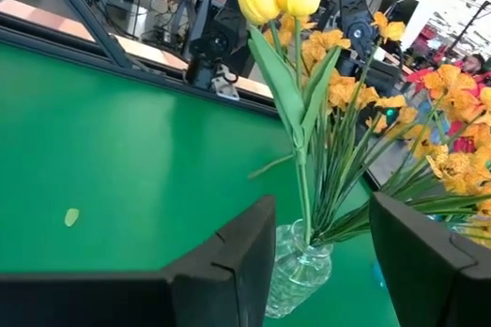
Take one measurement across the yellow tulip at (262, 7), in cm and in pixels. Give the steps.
Actual size: about 3.1 cm
Opposite edges: (239, 7), (277, 7)
Apparent size = 277 - 239 = 38 px
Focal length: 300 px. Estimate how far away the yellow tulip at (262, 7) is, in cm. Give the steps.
Distance from the camera = focal length * actual size / apparent size = 300 * 3.1 / 38 = 24.5 cm
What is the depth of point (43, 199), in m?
0.303
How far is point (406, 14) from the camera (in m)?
4.022
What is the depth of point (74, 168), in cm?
34.9
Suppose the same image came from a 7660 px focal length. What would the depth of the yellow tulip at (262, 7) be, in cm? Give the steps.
Distance from the camera = focal length * actual size / apparent size = 7660 * 3.1 / 38 = 624.9 cm
